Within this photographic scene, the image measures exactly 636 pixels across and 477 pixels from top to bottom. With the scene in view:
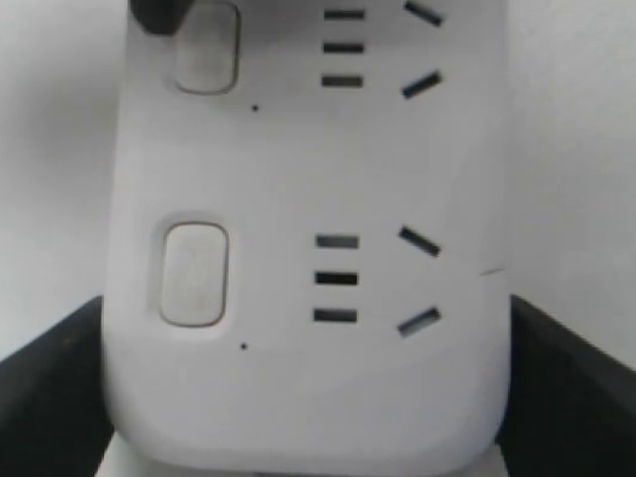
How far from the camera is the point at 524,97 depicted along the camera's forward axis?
13.5cm

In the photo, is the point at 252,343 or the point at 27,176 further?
the point at 27,176

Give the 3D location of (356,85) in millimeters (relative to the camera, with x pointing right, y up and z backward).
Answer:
(7, 27, -103)

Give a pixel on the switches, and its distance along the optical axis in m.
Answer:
[204, 48], 0.103 m

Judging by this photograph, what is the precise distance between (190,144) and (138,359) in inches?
1.44

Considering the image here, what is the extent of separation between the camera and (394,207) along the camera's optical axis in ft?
0.33

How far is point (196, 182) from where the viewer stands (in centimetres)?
10.0

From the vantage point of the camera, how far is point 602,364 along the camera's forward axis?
89 mm

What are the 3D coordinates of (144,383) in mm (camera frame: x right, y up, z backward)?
(-28, -23, -96)

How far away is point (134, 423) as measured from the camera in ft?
0.32

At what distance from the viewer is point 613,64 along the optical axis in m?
0.14

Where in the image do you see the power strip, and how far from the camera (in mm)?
(306,184), 100 mm

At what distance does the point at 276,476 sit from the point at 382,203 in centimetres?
6.1

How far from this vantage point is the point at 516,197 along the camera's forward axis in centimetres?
13.3

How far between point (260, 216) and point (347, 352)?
26 mm

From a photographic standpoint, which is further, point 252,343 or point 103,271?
point 103,271

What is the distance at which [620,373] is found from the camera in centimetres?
8.6
